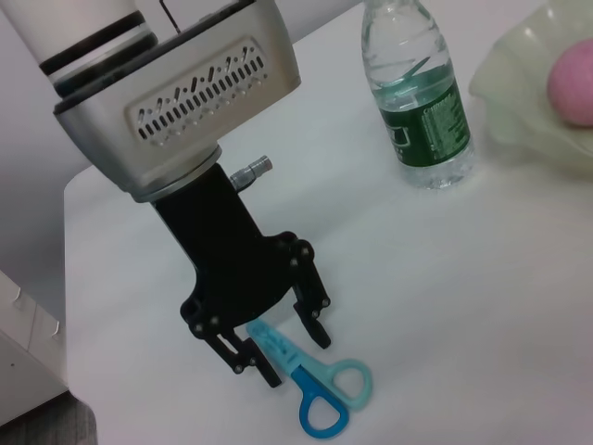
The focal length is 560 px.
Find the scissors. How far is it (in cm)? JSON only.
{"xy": [320, 390], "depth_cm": 35.5}
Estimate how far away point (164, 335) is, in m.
0.465
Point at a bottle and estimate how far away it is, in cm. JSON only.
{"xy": [417, 103], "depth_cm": 40.0}
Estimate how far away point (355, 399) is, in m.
0.345
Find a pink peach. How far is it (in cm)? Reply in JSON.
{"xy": [574, 83], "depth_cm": 40.4}
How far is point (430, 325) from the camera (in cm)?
36.5
